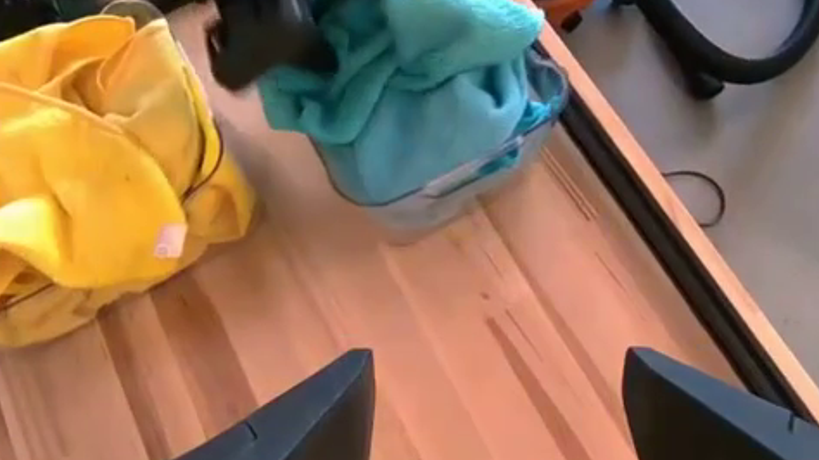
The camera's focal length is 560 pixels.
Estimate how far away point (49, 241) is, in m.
0.34
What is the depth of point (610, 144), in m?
0.45
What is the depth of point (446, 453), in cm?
40.4
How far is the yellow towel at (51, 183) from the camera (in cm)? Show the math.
Physical span ≈ 20.1 cm
Edges: (7, 40), (92, 318)
Apparent span = √((92 - 7)² + (318 - 40)²) = 291 px
Distance from the camera = focal length · physical span / apparent span = 560 · 20.1 / 291 = 38.7 cm
